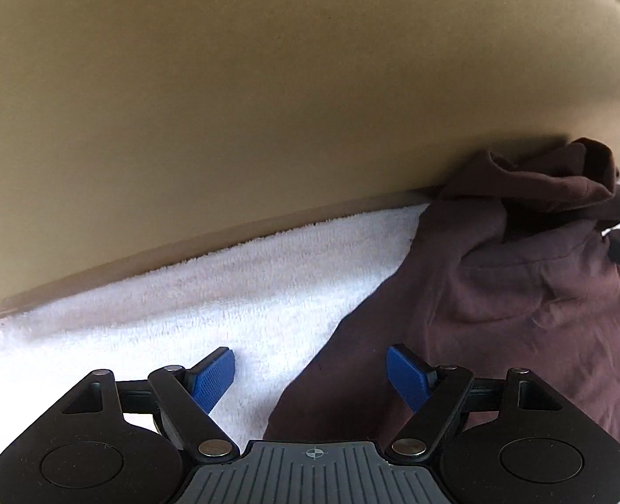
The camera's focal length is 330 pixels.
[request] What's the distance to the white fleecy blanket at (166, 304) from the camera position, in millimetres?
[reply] 165 mm
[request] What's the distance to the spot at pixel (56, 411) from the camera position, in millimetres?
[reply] 61 mm
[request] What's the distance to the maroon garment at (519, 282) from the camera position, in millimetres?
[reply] 162 mm
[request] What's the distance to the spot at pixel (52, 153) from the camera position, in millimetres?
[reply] 77 mm
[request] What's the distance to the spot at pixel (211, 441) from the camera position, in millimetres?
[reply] 61 mm
